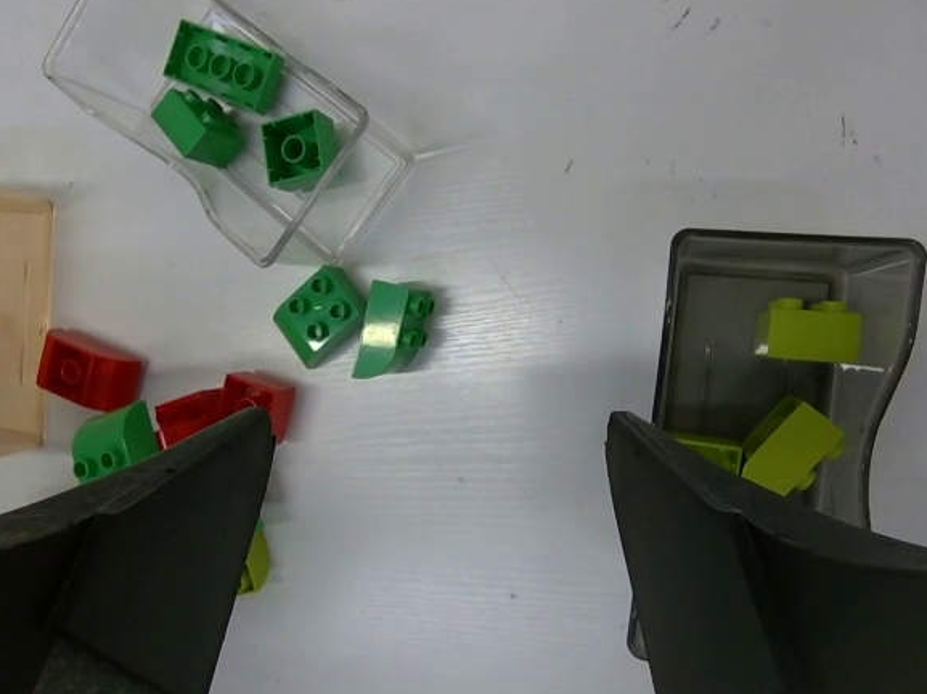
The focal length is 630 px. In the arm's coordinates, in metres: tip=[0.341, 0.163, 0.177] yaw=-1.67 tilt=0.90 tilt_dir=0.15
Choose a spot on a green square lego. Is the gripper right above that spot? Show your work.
Green square lego: pixel (320, 317)
Where the gripper would land: (553, 381)
Gap right in the image ~ -0.112 m
Gap up in the image ~ 0.032 m
Image right, in the arm's axes = (cos(yaw), sin(yaw)) = (cos(-1.67), sin(-1.67)) = (-0.099, -0.995)
Image up, in the arm's axes = (-sin(yaw), cos(yaw)) = (0.995, -0.099)
Move = gap right * image right + gap up * image up = -0.112 * (-0.099, -0.995) + 0.032 * (0.995, -0.099) = (0.043, 0.108) m
Goal = tip + move = (0.341, 0.163) + (0.043, 0.108) = (0.384, 0.271) m
Distance to move = sqrt(0.043**2 + 0.108**2) = 0.116 m
Lined up (within 0.02 m)? 0.116 >= 0.02, so no
